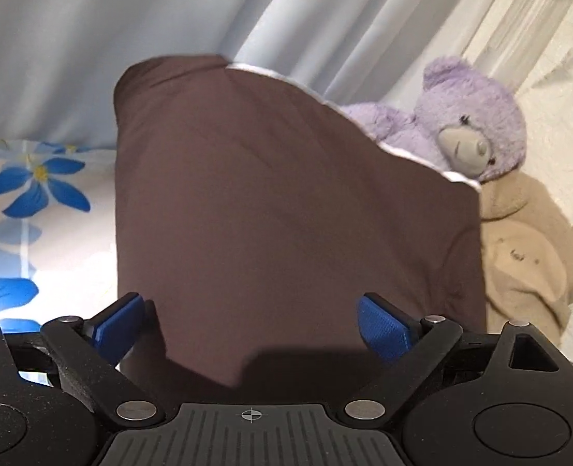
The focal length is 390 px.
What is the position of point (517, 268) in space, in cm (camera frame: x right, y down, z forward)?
(33.1, 5.3, 47.2)

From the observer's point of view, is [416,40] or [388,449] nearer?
[388,449]

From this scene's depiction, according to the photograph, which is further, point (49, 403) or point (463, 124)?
point (463, 124)

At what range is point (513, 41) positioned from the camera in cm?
47.6

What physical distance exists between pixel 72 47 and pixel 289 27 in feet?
0.893

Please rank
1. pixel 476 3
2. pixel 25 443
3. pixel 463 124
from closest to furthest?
pixel 25 443 < pixel 463 124 < pixel 476 3

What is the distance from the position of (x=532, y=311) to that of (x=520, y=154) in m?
0.220

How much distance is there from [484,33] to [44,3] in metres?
0.666

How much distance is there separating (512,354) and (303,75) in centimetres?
51.4

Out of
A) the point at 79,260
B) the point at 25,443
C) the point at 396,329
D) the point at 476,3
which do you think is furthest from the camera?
the point at 476,3

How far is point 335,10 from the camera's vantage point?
0.453 m

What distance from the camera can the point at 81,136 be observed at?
0.436 metres

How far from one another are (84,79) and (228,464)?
1.484 feet

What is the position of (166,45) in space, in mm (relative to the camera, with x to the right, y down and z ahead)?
(-139, -222, 398)

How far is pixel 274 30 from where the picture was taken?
1.454ft

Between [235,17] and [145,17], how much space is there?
4.44 inches

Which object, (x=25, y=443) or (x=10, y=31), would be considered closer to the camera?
(x=25, y=443)

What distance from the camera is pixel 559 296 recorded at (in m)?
0.440

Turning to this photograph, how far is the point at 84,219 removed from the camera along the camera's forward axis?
26.9cm

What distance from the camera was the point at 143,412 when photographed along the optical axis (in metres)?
0.061

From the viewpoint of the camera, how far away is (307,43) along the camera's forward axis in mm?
479

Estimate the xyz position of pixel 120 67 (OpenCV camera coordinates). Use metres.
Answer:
(-0.193, -0.196, 0.391)

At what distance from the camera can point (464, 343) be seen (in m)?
0.091
